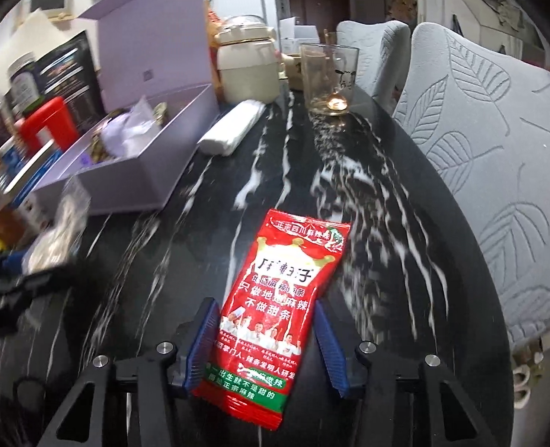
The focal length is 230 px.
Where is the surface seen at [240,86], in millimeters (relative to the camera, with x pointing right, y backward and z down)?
(-50, -308, -213)

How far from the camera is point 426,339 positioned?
4.04 inches

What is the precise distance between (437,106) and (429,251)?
25.7 centimetres

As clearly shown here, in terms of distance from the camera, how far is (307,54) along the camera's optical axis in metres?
0.252

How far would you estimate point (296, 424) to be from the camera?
3.19 inches

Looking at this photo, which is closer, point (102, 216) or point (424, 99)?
point (102, 216)

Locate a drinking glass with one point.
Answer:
(327, 78)

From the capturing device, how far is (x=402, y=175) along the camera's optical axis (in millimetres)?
207

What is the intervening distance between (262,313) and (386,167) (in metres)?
0.194

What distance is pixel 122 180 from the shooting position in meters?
0.170

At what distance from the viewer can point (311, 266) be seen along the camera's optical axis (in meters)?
0.129

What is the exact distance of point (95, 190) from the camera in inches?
6.98

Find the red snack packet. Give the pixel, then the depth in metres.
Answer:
(275, 312), 0.110 metres

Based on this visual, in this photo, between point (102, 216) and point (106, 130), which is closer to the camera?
point (102, 216)

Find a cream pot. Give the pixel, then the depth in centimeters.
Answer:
(247,69), 28.4 centimeters

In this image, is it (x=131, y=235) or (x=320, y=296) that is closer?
(x=320, y=296)

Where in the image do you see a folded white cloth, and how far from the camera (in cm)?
[230,128], 25.2 cm

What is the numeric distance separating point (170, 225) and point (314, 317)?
0.137 m

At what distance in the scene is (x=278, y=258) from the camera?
13.5cm

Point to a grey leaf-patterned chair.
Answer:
[494, 156]

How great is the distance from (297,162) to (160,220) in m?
0.142

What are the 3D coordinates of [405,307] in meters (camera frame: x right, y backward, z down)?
(0.082, -0.119, 0.050)
